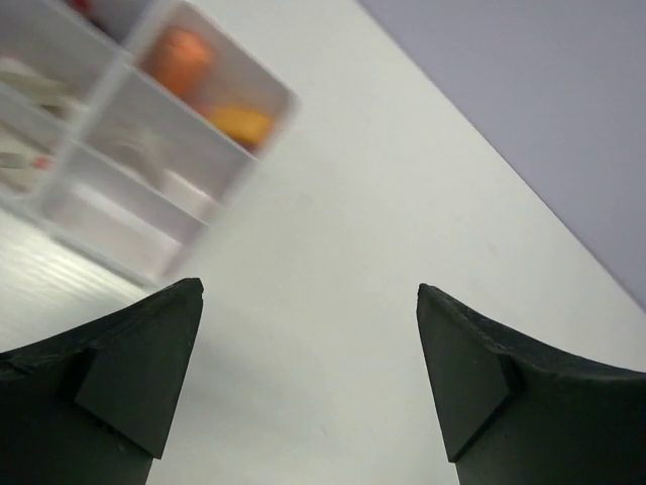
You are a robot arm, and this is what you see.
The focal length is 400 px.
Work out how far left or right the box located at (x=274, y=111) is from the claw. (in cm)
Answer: left 3.0
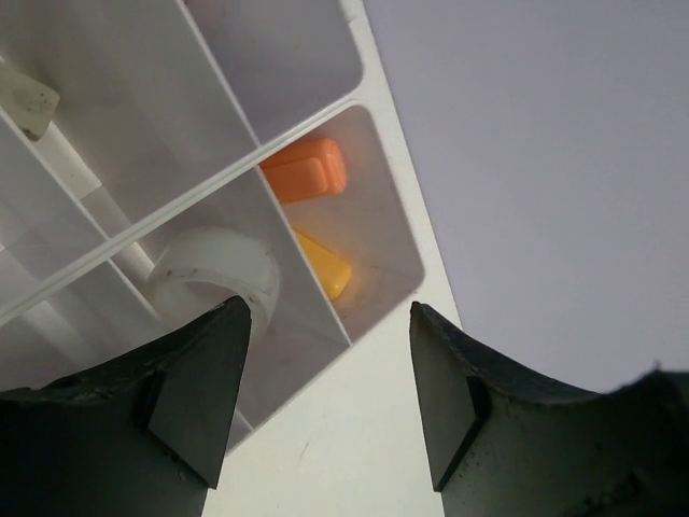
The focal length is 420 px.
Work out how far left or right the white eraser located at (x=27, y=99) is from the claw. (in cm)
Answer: left 11.6
